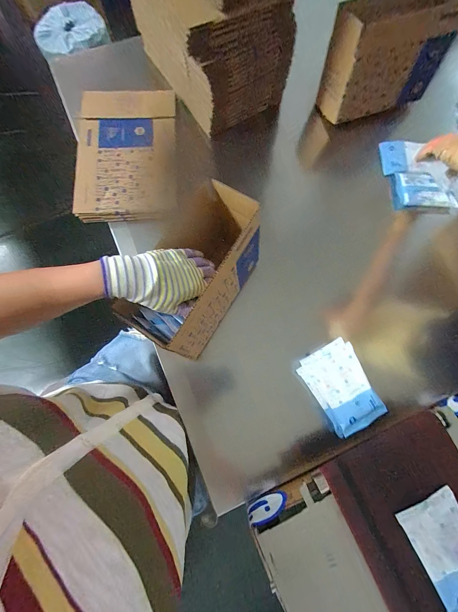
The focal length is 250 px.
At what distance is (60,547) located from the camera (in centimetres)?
18.0

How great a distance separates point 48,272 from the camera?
30.9cm

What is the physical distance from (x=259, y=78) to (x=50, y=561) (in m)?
0.788

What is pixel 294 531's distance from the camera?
15.80 inches

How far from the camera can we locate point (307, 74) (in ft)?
3.279

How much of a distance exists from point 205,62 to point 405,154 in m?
0.482

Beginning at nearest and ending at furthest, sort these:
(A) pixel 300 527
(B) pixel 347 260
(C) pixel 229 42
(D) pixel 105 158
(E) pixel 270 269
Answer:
(A) pixel 300 527
(C) pixel 229 42
(D) pixel 105 158
(B) pixel 347 260
(E) pixel 270 269

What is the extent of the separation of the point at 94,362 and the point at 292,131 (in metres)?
1.314

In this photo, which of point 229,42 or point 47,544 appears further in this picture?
point 229,42

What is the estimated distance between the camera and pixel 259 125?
0.678m

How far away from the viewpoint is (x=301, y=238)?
2.985 ft

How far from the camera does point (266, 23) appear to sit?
470mm

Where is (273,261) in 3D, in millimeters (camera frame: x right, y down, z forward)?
(173, -168, 972)

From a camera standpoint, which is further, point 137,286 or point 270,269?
point 270,269

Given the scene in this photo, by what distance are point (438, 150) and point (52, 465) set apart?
82.4cm

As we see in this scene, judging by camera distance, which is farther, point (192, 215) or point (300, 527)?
point (192, 215)

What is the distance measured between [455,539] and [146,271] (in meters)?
0.539

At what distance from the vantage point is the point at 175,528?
0.270 m

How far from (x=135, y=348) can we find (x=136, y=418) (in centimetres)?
18.3

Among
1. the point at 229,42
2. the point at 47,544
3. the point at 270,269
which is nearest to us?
the point at 47,544

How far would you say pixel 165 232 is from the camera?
0.587 metres

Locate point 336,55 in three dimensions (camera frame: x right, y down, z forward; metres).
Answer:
(0.224, -0.516, 0.535)

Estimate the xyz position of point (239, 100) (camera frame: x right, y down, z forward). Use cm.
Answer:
(2.4, -46.1, 58.3)
